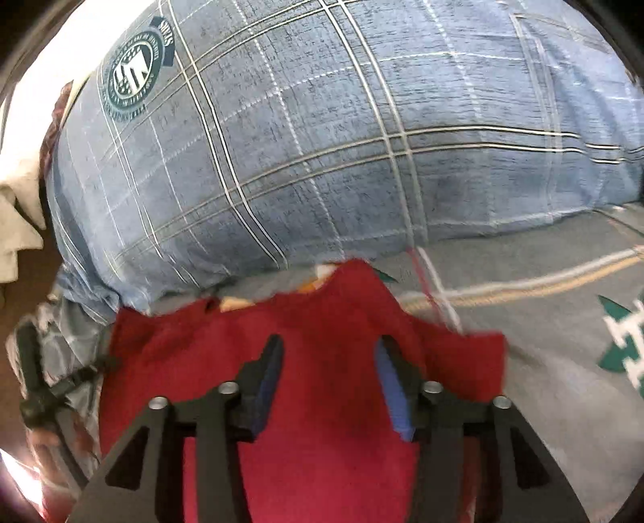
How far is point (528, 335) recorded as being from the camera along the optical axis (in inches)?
4.80

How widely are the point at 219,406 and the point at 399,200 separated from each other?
204 millimetres

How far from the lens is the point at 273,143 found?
0.645 ft

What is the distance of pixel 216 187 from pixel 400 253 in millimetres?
197

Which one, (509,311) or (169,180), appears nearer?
(509,311)

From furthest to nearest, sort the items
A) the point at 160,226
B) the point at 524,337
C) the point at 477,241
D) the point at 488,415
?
the point at 160,226 > the point at 477,241 > the point at 524,337 > the point at 488,415

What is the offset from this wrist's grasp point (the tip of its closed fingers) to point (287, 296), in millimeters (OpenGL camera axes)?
(-37, 17, -96)

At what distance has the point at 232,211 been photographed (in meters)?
0.24

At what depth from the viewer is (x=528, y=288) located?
0.14 meters

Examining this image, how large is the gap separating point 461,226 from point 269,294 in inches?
8.28

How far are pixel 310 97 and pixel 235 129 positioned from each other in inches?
3.04

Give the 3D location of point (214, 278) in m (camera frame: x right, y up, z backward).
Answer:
(-0.153, -0.005, -0.313)

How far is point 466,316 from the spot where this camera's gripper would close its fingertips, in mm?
103

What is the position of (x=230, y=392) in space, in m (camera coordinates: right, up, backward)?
(-0.032, -0.040, -0.072)

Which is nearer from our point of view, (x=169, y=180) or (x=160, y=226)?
(x=169, y=180)

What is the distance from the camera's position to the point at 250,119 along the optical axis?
0.615ft

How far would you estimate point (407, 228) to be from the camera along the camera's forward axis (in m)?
0.22

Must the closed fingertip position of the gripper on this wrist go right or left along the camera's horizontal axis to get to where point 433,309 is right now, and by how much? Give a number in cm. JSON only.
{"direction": "right", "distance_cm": 7.9}

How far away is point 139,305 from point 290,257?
348 millimetres

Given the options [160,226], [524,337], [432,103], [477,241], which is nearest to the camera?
[524,337]

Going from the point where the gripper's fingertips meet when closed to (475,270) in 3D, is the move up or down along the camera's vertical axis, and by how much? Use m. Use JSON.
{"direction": "up", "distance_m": 0.040}

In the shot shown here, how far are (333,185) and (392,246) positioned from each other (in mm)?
82

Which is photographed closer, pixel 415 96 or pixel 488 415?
pixel 488 415

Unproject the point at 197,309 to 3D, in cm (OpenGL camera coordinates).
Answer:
(-15.3, -4.1, -26.4)

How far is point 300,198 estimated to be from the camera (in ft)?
0.72

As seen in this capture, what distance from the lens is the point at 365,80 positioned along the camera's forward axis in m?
0.15

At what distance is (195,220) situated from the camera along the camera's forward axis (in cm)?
25.0
